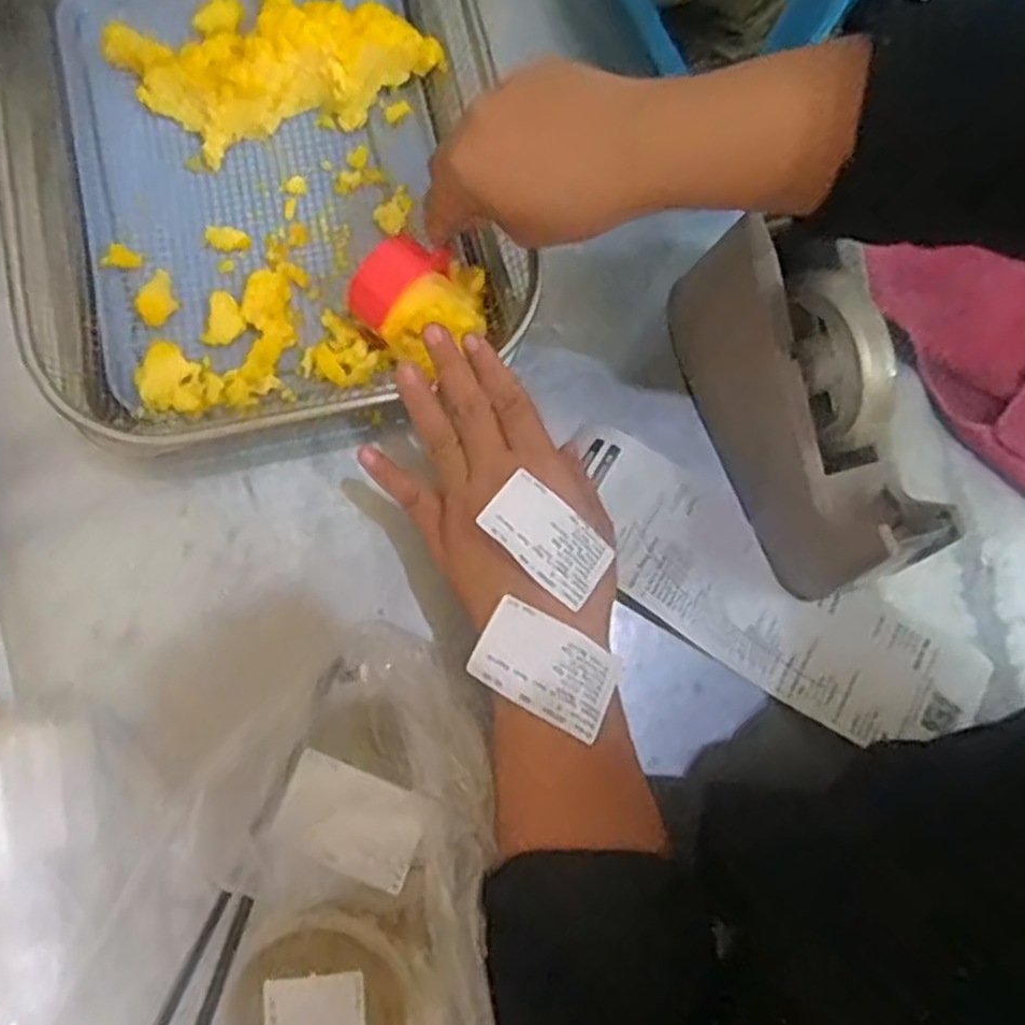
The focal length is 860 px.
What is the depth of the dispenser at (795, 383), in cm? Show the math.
Endpoints: (734, 224), (883, 574)
Actual span ~ 20.5 cm
Span in the image = sqrt((883 - 734)**2 + (574 - 224)**2) = 380 px
Depth = focal length * actual span / span in the image = 860 * 20.5 / 380 = 46.4 cm
